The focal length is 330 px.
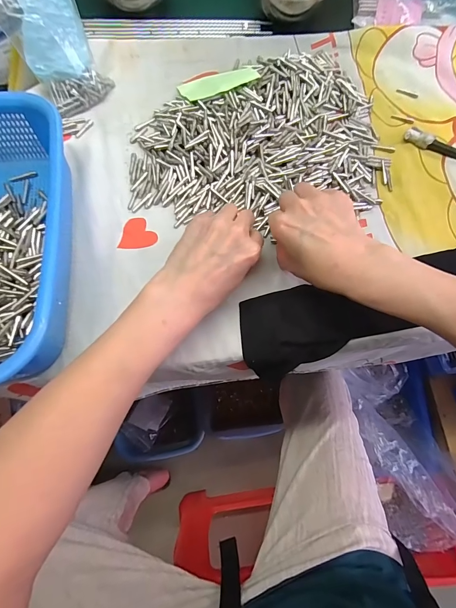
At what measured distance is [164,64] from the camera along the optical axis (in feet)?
1.436

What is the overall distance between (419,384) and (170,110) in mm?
927

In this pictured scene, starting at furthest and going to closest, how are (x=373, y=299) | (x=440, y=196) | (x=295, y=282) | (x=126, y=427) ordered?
(x=126, y=427) > (x=440, y=196) > (x=295, y=282) > (x=373, y=299)

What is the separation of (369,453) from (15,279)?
2.345 ft

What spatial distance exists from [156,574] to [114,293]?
1.323 feet

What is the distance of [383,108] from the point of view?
40.5 cm

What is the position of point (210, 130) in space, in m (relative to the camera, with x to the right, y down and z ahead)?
(-0.020, -0.202, 0.371)

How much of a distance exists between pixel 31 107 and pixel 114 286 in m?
0.192

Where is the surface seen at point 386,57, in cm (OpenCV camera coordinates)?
(22.0, -34.2, 42.7)

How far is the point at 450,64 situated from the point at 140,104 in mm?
423

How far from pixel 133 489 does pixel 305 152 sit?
0.753m

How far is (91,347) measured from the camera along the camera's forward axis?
0.237m

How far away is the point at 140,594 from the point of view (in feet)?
1.449

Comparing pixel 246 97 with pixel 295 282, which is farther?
pixel 246 97

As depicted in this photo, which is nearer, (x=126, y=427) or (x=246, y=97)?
(x=246, y=97)

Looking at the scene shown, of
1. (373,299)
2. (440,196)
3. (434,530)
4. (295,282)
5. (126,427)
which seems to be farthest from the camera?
(126,427)

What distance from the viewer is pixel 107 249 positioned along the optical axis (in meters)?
0.342

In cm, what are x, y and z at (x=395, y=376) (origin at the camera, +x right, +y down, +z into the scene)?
(45.2, 19.3, 85.5)

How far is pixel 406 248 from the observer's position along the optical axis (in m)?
0.335

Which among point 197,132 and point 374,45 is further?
point 374,45

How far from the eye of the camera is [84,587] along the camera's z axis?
18.08 inches

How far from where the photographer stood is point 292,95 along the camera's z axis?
404 millimetres

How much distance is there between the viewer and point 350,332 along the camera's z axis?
0.962 ft
